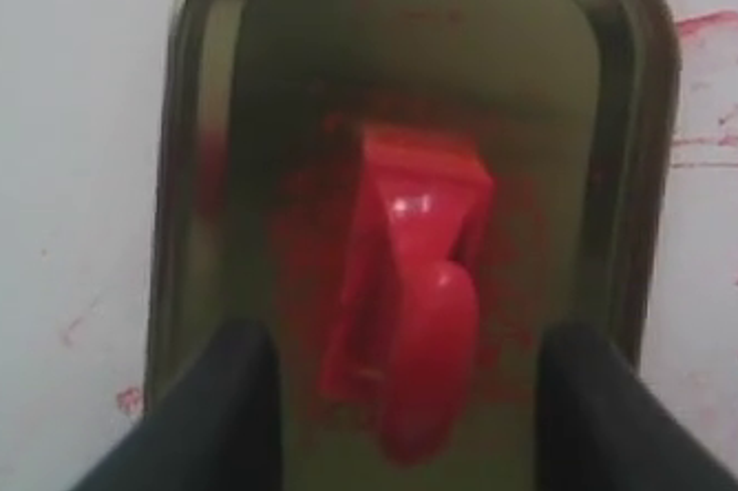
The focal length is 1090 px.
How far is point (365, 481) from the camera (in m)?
0.20
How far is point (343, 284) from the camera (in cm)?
19.4
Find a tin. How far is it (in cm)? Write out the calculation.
Location: (343, 14)
Endpoints: (154, 252), (644, 309)
Apparent size = √((644 − 154)² + (309 − 252)²) = 493 px
Physical size ≈ 8.9 cm
Depth = focal length × physical size / apparent size = 1090 × 8.9 / 493 = 19.7 cm
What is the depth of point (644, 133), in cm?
19.5
